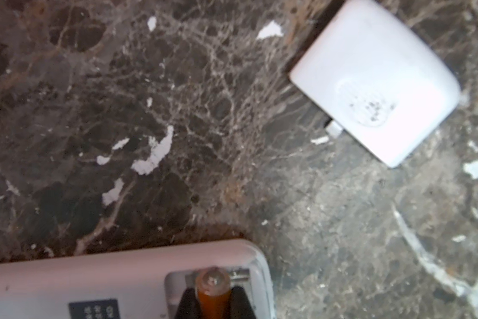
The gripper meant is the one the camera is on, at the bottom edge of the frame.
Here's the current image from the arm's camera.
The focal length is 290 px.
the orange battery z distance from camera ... 8.6 cm
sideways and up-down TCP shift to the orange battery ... Right: 0.1 cm; up: 1.2 cm
